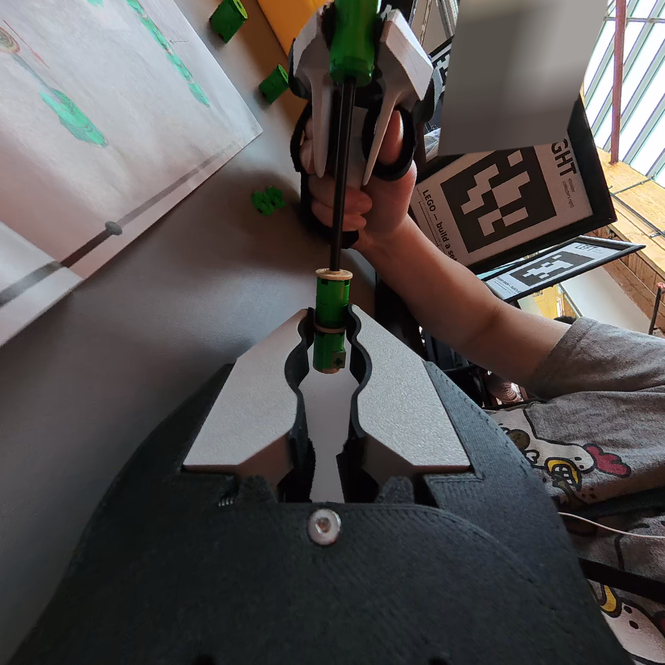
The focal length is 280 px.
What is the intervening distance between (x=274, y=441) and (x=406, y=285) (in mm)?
292

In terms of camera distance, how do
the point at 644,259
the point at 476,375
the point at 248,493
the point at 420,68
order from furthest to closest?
the point at 644,259 → the point at 476,375 → the point at 420,68 → the point at 248,493

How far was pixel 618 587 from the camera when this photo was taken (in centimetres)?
20.1

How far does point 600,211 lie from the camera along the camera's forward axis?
18.53 inches

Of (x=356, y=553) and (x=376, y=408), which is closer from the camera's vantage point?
(x=356, y=553)

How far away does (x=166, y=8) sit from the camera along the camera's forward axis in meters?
0.165

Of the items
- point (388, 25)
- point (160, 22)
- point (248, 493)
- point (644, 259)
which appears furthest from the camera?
point (644, 259)

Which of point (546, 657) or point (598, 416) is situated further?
point (598, 416)

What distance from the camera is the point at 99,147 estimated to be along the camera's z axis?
10.4 cm

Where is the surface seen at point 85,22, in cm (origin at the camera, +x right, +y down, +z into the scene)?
(-10.2, -12.8, 11.6)

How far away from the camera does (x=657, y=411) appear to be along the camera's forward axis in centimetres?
26.2

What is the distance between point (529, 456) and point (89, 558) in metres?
0.345

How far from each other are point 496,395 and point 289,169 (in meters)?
0.685

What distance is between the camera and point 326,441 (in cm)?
16.8

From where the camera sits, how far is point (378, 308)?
32.2 cm

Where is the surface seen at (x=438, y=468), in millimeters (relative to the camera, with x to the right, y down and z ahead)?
(24, 31, 63)

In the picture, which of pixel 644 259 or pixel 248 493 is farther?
pixel 644 259

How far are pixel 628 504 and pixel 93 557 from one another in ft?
1.123

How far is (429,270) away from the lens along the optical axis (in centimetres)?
32.1

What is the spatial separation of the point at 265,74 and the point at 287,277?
216 millimetres

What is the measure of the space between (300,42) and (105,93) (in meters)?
0.082

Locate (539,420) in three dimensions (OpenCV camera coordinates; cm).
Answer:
(22.4, 9.7, 30.3)

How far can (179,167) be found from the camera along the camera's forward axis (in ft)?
0.444
